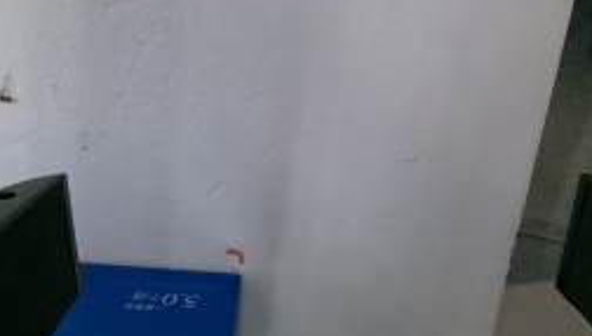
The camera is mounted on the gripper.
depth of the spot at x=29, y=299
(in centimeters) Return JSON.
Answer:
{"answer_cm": 7.9}
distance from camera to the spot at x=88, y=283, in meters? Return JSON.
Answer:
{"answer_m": 0.244}
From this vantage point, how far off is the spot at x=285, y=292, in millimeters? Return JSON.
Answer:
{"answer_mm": 273}
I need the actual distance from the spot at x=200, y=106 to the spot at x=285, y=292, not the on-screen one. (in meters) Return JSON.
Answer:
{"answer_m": 0.109}
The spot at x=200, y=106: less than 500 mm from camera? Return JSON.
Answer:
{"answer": true}
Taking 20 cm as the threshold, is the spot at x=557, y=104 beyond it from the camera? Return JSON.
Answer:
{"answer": true}
